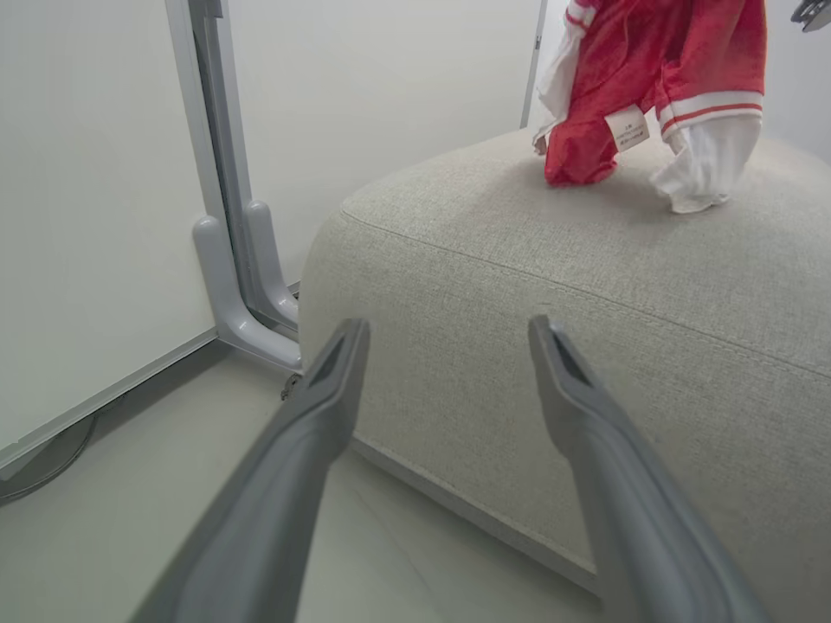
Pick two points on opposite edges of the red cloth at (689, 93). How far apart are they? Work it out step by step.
Physical size: about 12.8 cm
Opposite edges: (571, 93), (763, 93)
Size in pixels = 763 - 571 = 192 px
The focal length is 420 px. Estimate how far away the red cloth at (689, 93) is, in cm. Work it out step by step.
Distance from the camera = focal length * physical size / size in pixels = 420 * 12.8 / 192 = 28.0 cm
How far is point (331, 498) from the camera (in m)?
0.492
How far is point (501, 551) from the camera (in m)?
0.459
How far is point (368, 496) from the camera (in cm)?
50.0
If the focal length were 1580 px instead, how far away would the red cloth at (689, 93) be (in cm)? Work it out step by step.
Distance from the camera = focal length * physical size / size in pixels = 1580 * 12.8 / 192 = 105.3 cm
